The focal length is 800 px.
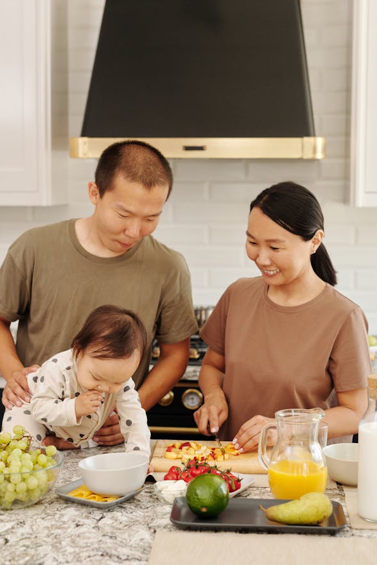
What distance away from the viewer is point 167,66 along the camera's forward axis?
3.17m

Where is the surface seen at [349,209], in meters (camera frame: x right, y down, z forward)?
(0.72, -0.33, 3.57)

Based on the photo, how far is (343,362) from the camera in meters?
2.05

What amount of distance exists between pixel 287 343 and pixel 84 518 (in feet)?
2.65

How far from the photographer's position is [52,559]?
1.35m

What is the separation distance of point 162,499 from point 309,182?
7.23ft

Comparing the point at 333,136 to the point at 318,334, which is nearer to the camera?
the point at 318,334

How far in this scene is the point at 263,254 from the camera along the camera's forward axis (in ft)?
6.81

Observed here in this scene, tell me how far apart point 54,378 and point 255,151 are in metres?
1.55

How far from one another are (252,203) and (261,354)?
1.35 feet

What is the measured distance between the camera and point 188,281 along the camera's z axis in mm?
2417

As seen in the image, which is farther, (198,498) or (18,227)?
(18,227)

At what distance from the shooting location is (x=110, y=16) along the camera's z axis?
126 inches

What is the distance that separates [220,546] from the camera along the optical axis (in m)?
1.40

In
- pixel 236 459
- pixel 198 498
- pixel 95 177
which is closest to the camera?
pixel 198 498

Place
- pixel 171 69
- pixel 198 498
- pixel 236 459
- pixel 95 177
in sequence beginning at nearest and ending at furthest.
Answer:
pixel 198 498
pixel 236 459
pixel 95 177
pixel 171 69

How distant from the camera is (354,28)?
3.15 m

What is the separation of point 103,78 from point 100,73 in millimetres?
31

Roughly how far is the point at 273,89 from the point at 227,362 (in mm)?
1347

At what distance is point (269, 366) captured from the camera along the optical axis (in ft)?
7.02

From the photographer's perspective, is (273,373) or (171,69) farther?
(171,69)

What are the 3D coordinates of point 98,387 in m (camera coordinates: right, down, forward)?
(-0.20, 0.24, 1.80)

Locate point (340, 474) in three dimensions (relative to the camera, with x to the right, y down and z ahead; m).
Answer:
(0.32, 0.41, 1.72)
